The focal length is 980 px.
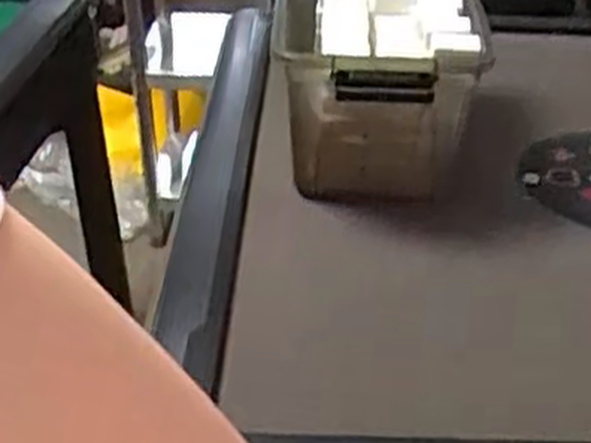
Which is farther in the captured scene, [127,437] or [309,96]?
[309,96]

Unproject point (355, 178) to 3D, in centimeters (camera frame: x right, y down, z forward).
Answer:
(6.3, -4.5, 101.4)

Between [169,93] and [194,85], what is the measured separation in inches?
4.79

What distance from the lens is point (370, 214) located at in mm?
1041

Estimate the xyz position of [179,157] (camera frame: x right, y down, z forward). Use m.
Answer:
(-0.240, -0.134, 2.050)

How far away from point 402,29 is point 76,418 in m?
0.853

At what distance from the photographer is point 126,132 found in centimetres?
207.3

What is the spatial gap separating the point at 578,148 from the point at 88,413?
1007 mm

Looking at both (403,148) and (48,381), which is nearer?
(48,381)

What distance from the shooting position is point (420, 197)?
3.345 feet

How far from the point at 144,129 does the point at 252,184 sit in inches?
39.17

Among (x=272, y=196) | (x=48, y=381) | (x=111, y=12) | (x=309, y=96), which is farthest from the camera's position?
(x=111, y=12)

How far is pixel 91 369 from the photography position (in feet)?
0.693

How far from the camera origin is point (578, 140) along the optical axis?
1137mm

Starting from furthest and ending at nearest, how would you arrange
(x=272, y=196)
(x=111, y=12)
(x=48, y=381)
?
1. (x=111, y=12)
2. (x=272, y=196)
3. (x=48, y=381)

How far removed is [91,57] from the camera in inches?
60.25

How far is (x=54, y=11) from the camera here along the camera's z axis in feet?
4.911

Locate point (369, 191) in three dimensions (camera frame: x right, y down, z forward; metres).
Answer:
(0.078, -0.032, 1.032)

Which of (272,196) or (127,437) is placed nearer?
(127,437)

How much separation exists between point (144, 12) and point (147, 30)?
3.7cm

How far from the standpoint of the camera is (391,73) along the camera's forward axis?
3.043 ft

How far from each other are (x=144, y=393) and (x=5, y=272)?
45mm

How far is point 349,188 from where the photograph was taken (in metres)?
1.026
